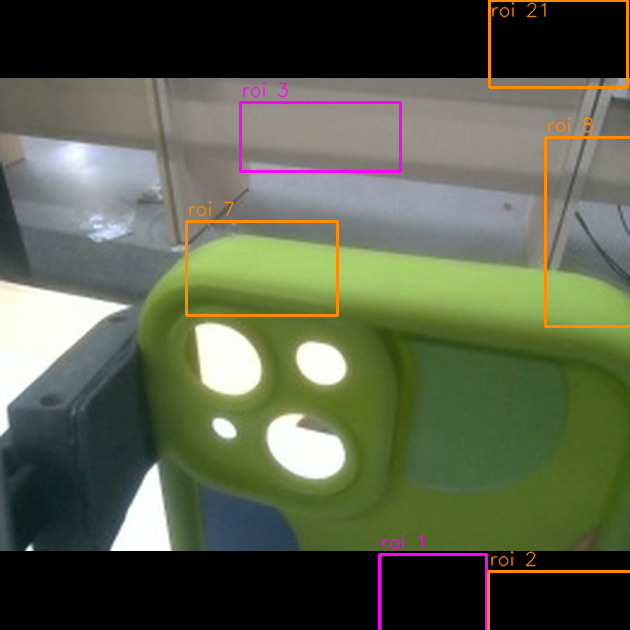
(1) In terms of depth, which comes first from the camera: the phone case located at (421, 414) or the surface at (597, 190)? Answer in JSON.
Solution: {"value": "phone case located at (421, 414)"}
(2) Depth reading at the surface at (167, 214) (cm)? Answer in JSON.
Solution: {"value_cm": 175.7}
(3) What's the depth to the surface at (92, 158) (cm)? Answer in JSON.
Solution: {"value_cm": 247.7}
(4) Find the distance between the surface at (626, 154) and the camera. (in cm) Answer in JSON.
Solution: {"value_cm": 124.7}
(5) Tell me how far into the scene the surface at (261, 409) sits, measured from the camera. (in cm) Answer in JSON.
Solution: {"value_cm": 8.2}
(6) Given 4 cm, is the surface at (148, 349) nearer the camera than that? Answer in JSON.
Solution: {"value": false}
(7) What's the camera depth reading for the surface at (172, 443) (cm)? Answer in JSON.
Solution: {"value_cm": 8.9}
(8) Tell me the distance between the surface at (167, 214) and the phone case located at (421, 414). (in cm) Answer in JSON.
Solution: {"value_cm": 179.2}
